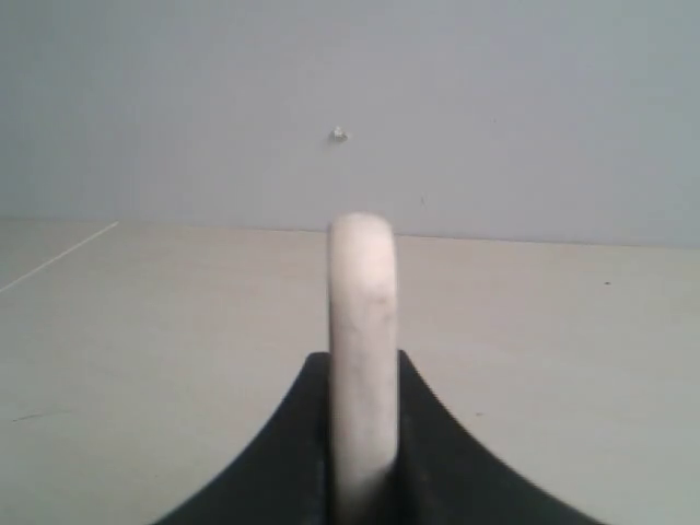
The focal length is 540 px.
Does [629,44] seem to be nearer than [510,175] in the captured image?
Yes

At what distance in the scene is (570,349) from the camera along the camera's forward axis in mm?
393

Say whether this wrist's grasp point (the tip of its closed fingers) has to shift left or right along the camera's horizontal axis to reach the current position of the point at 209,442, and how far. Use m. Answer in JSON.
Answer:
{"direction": "left", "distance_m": 0.105}

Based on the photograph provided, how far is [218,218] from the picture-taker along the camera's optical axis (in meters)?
0.791

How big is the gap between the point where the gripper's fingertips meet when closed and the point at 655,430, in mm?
277

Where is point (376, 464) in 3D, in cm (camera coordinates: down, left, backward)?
(3.4, -0.4, -8.3)

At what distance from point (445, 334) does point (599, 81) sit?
0.777 feet

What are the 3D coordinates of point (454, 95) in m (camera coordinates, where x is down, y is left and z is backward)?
(-0.135, -0.099, -0.502)

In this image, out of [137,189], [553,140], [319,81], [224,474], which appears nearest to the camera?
[224,474]

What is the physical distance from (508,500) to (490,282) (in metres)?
0.440

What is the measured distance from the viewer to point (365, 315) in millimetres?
80

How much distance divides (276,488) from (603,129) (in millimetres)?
456

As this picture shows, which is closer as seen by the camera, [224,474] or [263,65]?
[224,474]

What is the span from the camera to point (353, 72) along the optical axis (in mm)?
547

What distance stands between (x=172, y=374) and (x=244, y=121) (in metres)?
0.318

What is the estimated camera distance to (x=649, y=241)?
47.7 cm

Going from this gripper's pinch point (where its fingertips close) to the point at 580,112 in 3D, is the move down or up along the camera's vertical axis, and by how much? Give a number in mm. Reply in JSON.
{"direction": "up", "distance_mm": 141}

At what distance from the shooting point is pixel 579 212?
49.7cm

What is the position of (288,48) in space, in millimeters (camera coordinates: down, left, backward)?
(-204, 63, -575)

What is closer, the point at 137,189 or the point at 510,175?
the point at 510,175

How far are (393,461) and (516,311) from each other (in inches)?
15.22

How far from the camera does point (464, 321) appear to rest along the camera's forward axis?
1.487 ft

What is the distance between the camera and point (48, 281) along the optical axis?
0.782m

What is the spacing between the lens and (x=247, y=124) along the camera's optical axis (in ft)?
2.172

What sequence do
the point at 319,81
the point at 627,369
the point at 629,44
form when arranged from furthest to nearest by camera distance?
the point at 319,81
the point at 629,44
the point at 627,369

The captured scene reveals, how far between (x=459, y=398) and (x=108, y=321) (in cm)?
43.3

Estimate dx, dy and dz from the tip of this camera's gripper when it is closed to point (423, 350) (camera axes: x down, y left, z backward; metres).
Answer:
(0.054, -0.059, -0.314)
